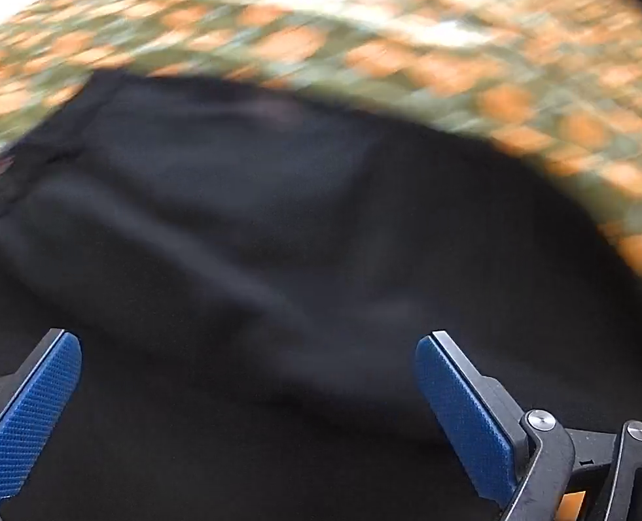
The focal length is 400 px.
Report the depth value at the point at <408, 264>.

roughly 0.192 metres

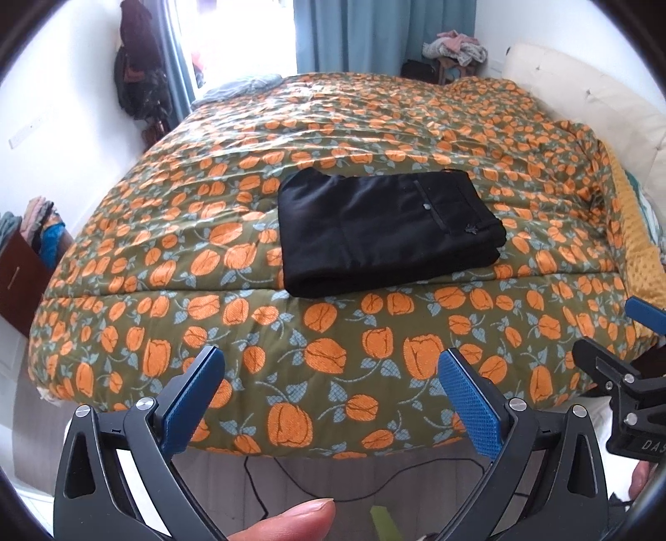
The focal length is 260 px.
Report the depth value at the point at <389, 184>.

roughly 0.384 metres

